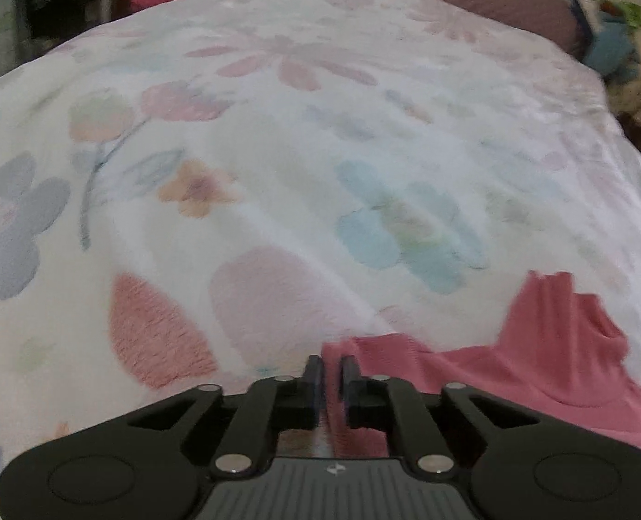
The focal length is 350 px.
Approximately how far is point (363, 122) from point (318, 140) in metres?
0.089

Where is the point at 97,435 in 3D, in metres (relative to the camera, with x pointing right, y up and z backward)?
(-0.052, -0.039, -0.059)

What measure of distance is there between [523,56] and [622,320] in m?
1.206

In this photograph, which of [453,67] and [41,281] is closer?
[41,281]

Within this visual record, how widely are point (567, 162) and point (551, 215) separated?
0.274 m

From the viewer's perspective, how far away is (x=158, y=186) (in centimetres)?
26.2

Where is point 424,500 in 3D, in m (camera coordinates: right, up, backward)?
(0.018, -0.042, -0.047)

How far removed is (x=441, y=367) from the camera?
19.8 cm

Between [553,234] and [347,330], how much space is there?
309mm

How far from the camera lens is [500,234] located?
1.067ft

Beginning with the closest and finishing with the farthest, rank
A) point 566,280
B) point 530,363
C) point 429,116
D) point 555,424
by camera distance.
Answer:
point 555,424 → point 530,363 → point 566,280 → point 429,116

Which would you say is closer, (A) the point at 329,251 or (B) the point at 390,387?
(B) the point at 390,387

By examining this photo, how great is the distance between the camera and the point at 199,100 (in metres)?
0.369

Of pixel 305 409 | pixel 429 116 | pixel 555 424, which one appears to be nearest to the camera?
pixel 555 424

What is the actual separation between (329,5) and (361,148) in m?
0.976

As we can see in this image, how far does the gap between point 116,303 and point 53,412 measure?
8.1cm

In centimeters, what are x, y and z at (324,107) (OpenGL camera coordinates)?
(0.4, 19.9, -41.4)

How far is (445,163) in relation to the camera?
0.388 m

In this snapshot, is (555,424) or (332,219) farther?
(332,219)

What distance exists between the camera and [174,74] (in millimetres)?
408

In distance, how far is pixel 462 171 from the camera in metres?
0.387

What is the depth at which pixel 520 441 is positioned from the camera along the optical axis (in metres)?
0.057

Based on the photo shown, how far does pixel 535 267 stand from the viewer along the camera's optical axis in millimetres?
303
